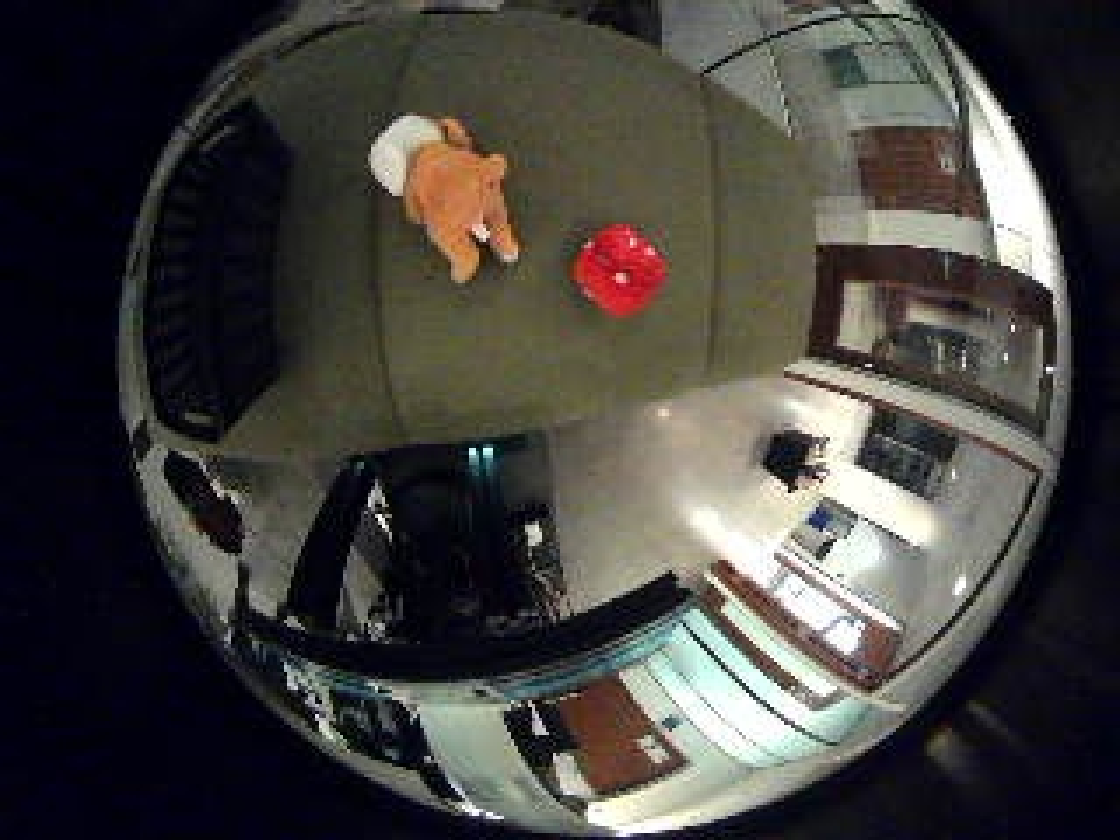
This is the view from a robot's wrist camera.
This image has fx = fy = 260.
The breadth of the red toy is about 11 centimetres.
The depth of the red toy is 32 centimetres.
